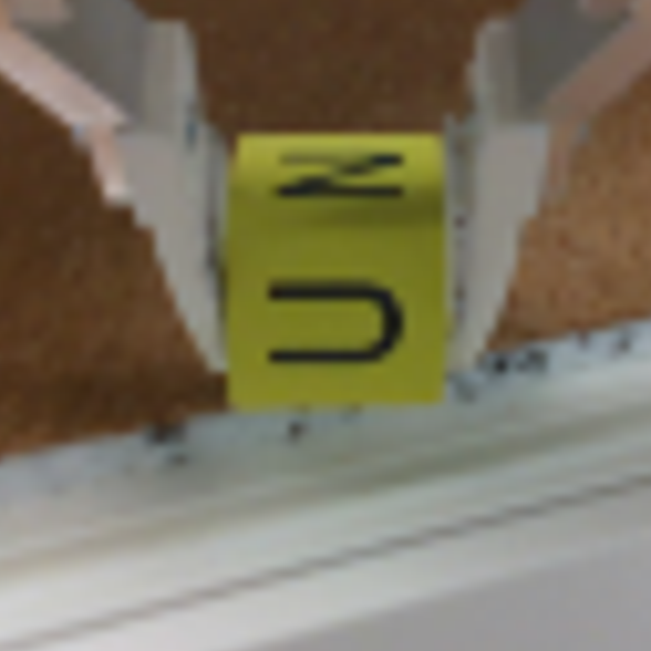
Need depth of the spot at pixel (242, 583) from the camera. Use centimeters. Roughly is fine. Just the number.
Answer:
19
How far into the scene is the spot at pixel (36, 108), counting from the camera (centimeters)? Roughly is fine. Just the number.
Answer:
31
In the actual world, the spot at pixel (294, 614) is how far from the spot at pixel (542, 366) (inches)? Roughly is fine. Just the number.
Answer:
3
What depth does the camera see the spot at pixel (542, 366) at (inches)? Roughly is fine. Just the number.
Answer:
9
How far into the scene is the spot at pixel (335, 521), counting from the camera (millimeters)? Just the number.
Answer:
196
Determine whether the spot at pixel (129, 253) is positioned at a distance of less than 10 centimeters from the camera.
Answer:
Nope.
